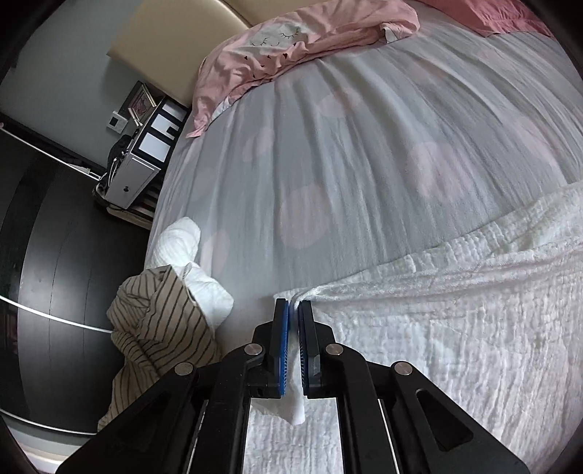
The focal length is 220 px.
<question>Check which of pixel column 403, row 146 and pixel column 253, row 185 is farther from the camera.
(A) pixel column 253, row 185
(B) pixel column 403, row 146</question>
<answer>(A) pixel column 253, row 185</answer>
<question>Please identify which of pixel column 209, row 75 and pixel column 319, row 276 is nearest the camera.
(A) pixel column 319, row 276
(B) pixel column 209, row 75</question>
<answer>(A) pixel column 319, row 276</answer>
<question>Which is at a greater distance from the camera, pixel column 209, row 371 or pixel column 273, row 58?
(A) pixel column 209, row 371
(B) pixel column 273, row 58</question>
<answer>(B) pixel column 273, row 58</answer>
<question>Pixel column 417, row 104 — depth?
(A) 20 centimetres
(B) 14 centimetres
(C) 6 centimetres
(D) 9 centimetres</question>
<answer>(A) 20 centimetres</answer>
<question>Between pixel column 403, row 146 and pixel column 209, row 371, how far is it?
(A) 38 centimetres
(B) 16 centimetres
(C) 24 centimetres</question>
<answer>(C) 24 centimetres</answer>
